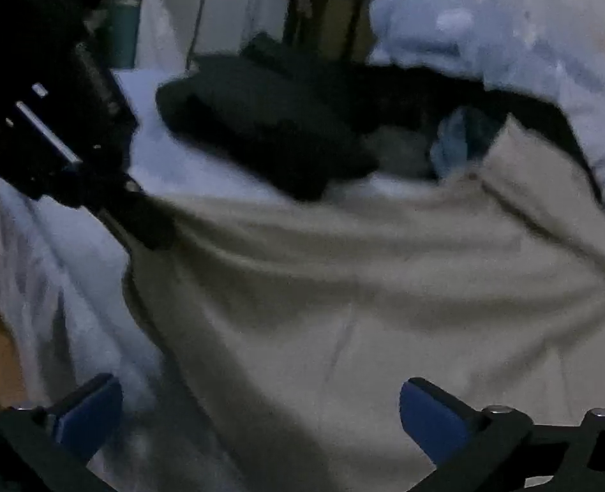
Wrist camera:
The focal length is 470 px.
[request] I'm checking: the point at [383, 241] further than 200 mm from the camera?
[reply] yes
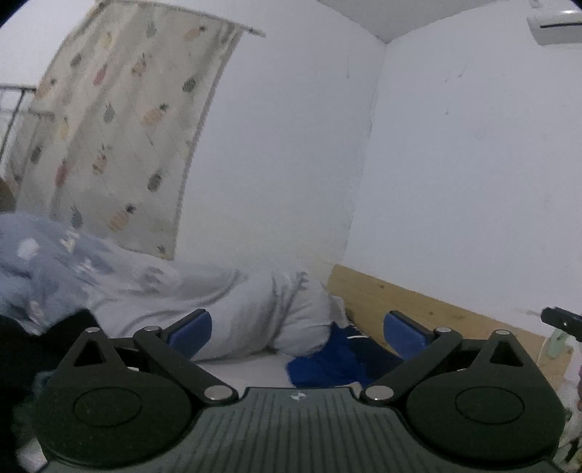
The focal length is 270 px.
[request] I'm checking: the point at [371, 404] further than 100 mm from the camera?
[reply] no
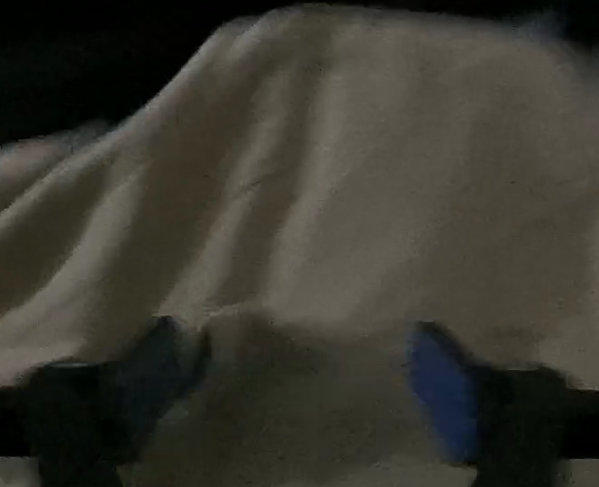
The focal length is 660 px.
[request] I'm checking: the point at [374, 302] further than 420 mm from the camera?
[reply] no
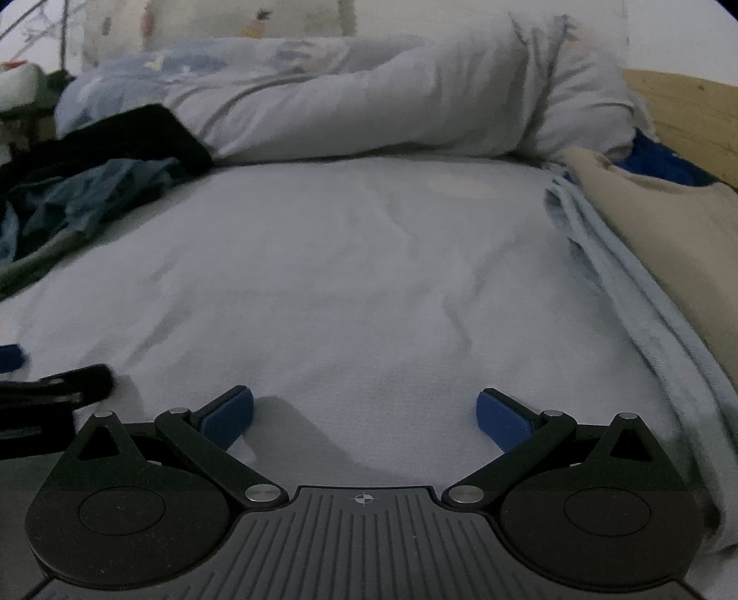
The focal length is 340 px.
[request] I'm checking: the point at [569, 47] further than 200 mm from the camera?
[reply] yes
